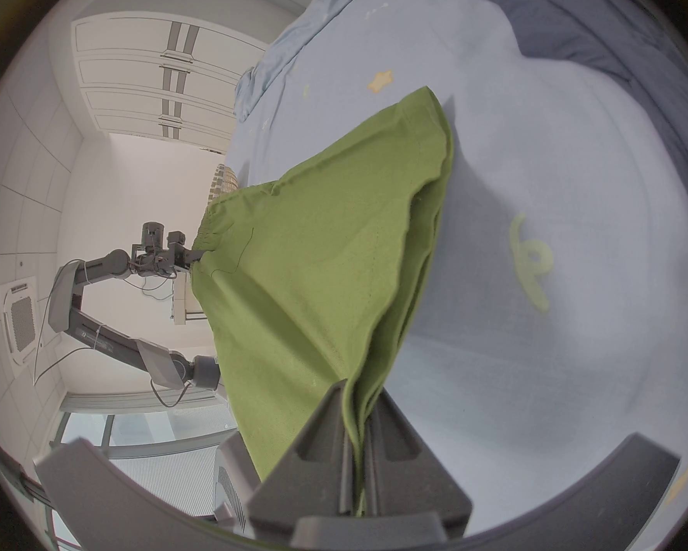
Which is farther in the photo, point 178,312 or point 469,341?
point 178,312

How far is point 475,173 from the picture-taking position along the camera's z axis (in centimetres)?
10.2

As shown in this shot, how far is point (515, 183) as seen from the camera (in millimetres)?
85

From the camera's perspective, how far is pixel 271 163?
1.191 ft

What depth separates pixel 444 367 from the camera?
11.0 centimetres

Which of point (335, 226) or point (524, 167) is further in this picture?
point (335, 226)

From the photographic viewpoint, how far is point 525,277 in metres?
0.082

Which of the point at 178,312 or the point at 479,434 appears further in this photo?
the point at 178,312

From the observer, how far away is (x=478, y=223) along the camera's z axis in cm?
10.2

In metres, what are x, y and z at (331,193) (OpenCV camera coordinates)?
(-0.011, -0.077, 0.180)

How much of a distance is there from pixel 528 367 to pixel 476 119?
0.156 metres

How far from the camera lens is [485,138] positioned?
9.6cm

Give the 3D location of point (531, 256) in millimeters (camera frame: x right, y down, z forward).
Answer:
(97, -11, 80)

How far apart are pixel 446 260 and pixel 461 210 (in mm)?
32

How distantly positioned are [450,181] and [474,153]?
2.5cm

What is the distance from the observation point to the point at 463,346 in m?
0.103

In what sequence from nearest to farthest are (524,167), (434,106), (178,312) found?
(524,167) → (434,106) → (178,312)

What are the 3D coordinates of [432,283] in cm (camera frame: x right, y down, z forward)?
(5.7, 0.5, 12.2)

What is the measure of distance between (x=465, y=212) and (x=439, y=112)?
80 mm

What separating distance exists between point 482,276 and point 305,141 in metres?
0.296

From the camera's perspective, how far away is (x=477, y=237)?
10.2 centimetres

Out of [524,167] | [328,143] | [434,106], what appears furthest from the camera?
[328,143]

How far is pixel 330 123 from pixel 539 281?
0.277 m
